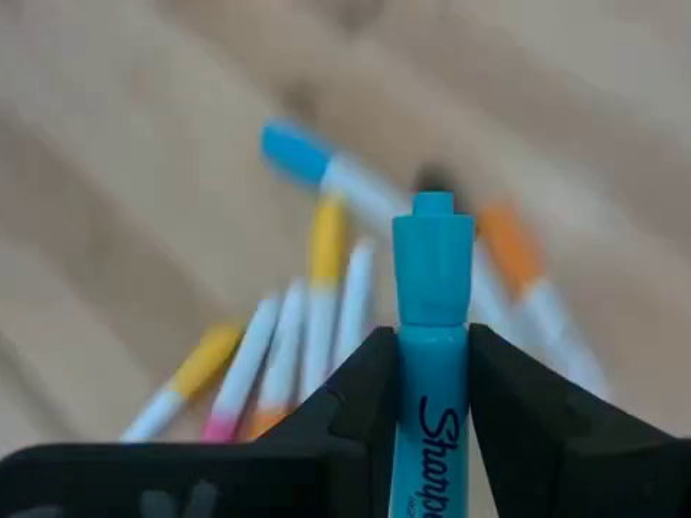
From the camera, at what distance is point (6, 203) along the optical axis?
0.867 ft

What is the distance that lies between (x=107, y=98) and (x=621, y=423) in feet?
0.899

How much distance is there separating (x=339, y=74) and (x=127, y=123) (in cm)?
11.4

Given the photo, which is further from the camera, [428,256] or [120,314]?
[120,314]

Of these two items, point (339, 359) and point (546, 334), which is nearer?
point (546, 334)

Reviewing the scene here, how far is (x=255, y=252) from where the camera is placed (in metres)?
0.214

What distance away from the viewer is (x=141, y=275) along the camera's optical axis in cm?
23.1

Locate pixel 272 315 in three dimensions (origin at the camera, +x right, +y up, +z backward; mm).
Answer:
(-30, -24, -200)

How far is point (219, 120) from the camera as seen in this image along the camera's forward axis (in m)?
0.231

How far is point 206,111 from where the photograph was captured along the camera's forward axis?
0.767ft

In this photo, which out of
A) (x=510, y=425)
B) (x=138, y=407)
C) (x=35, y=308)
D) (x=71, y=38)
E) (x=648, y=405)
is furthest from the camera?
(x=71, y=38)

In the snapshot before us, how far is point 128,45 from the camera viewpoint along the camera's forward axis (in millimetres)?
255

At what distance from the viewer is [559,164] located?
17.9cm

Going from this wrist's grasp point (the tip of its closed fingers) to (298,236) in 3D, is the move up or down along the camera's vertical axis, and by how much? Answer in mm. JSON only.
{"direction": "up", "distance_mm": 29}

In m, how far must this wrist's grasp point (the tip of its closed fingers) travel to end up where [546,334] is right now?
0.077

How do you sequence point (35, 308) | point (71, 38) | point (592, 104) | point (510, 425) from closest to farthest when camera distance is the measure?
point (510, 425)
point (592, 104)
point (35, 308)
point (71, 38)

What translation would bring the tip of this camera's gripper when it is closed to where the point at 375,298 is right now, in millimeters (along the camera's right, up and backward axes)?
(-7, 3, -86)

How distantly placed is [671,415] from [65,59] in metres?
0.334

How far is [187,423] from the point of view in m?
0.212

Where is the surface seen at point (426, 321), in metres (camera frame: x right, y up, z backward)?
(0.016, -0.012, -0.092)

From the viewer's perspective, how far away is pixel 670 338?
0.519 ft

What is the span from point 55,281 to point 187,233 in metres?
0.078

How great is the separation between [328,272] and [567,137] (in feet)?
0.362

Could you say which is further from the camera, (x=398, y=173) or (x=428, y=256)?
(x=398, y=173)

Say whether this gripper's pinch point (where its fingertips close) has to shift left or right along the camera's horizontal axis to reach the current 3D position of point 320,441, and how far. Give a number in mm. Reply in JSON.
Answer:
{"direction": "left", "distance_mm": 23}

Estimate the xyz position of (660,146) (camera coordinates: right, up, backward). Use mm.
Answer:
(121, 43, -168)

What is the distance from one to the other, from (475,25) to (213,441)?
0.687 feet
